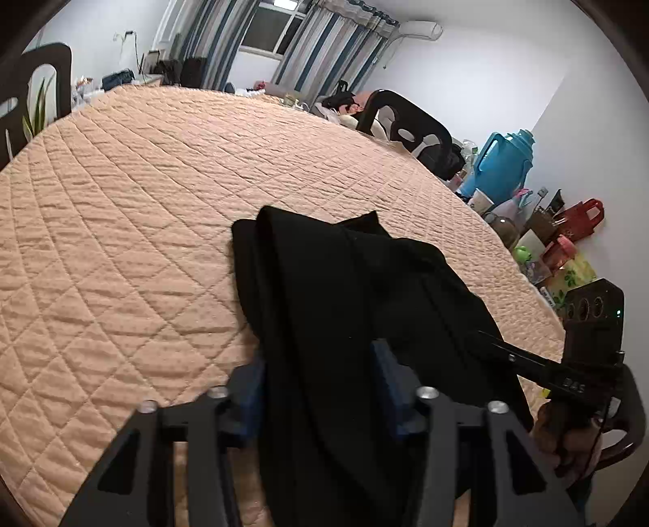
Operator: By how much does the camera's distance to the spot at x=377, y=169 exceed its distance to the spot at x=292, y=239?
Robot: 11.8 in.
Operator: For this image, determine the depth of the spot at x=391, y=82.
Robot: 111.0 in.
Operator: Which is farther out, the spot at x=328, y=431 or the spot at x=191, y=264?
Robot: The spot at x=191, y=264.
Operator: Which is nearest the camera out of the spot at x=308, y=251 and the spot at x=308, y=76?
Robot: The spot at x=308, y=251.
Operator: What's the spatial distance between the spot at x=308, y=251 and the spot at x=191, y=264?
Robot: 2.9 in.
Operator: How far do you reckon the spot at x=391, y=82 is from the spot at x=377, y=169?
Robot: 149.7 in.
